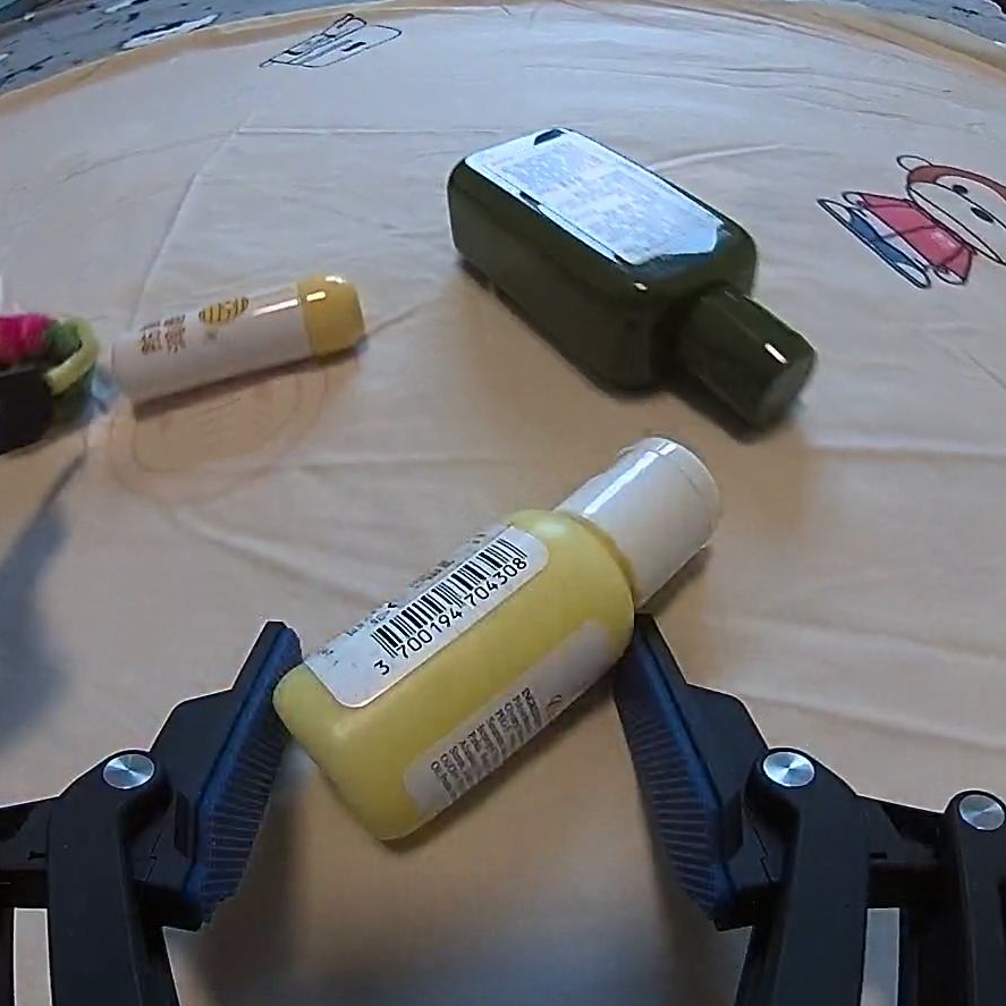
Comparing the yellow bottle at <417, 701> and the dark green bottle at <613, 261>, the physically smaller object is the yellow bottle.
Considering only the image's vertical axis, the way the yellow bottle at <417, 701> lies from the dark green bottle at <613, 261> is down.
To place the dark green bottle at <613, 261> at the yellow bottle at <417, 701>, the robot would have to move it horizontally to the left in the image.
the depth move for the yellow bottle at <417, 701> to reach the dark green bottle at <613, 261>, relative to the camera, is farther
